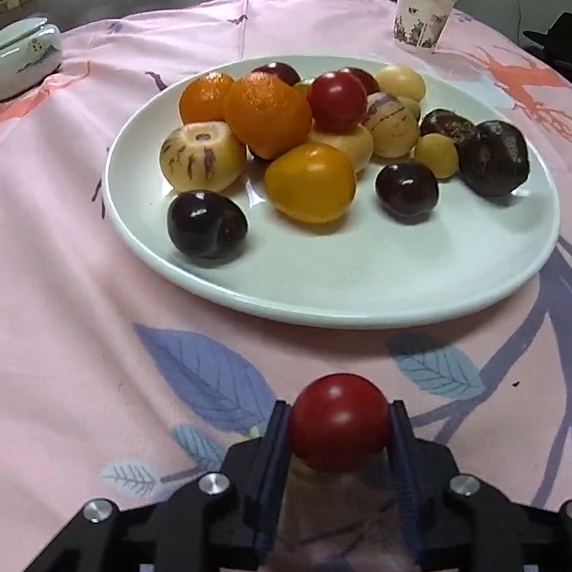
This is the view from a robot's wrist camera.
Q: After a left-right flip of the image, is the paper cup to the left or right of the glossy dark plum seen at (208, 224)?
(A) right
(B) left
A: B
Q: If the glossy dark plum and the paper cup swapped places, which one would move rightward in the picture, the paper cup or the glossy dark plum?
(A) the paper cup
(B) the glossy dark plum
A: B
Q: Would the paper cup take up less of the picture if it were relocated to the red tomato seen at (339, 425)'s position?
(A) yes
(B) no
A: B
